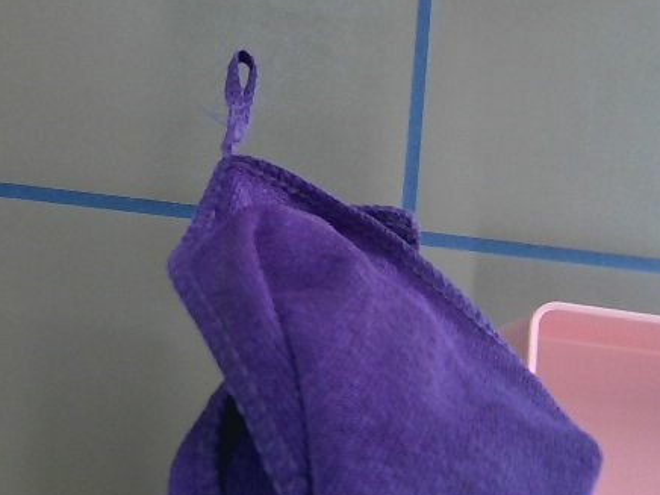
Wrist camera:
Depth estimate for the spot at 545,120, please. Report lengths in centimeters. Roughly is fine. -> Somewhere near 52 cm.
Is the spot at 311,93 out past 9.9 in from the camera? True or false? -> true
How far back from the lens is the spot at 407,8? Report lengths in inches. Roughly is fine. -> Approximately 21 in.
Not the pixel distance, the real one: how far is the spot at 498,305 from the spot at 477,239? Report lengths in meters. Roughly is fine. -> They're about 0.05 m apart.
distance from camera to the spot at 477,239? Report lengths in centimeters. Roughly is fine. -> Depth: 50 cm.
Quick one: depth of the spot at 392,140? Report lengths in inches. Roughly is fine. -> Roughly 20 in.
